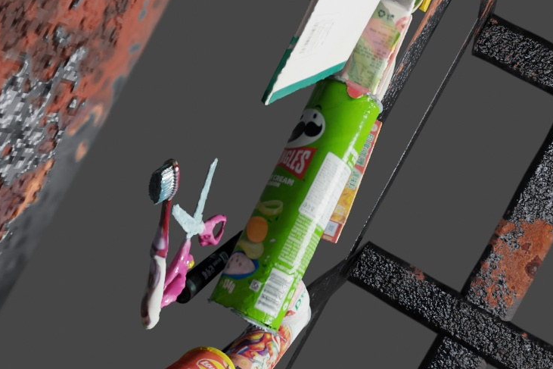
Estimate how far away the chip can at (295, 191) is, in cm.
64.2
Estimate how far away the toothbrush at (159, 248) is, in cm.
48.1
